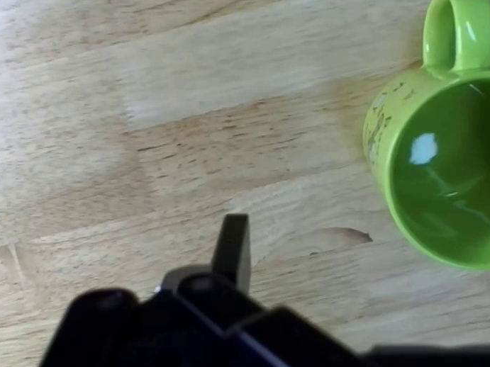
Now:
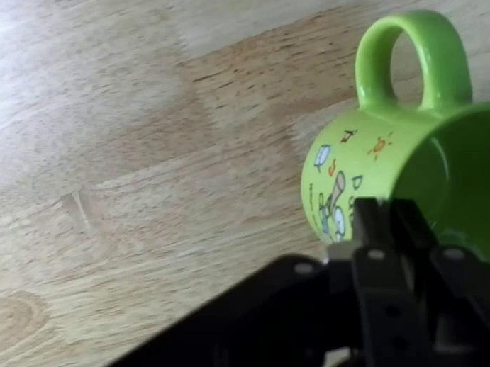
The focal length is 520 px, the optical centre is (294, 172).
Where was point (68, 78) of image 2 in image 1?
[12, 136]
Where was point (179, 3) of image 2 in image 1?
[129, 76]
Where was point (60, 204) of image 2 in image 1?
out of view
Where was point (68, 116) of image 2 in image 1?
[10, 172]
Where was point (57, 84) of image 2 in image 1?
[1, 141]
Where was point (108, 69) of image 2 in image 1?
[53, 131]
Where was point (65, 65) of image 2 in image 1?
[10, 123]
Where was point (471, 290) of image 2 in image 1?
on the gripper
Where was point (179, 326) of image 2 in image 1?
on the gripper
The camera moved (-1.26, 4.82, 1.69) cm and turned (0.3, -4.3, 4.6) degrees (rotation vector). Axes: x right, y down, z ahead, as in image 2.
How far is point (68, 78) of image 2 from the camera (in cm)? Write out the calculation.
Match in image 1: (12, 136)
Lens distortion: small
With the camera's turn undone = (12, 136) rotated by (-0.3, 4.3, -4.6) degrees = (59, 160)
Parallax in y = 160 - 78 = 82 px
Pixels from centre = 160 - 172 = -12 px
Depth = (focal length * move down - pixels from centre * move ahead) / parallax = (520 * 4.82 - (-12) * 1.69) / 82 = (2506.4 - (-20.28)) / 82 = 2526.68 / 82 = 30.8 cm
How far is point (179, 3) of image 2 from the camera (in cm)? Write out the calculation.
Match in image 1: (129, 76)
Lens distortion: small
With the camera's turn undone = (129, 76) rotated by (-0.3, 4.3, -4.6) degrees = (164, 92)
Parallax in y = 92 - 3 = 89 px
Pixels from centre = 92 - 172 = -80 px
Depth = (focal length * move down - pixels from centre * move ahead) / parallax = (520 * 4.82 - (-80) * 1.69) / 89 = (2506.4 - (-135.2)) / 89 = 2641.6 / 89 = 29.7 cm
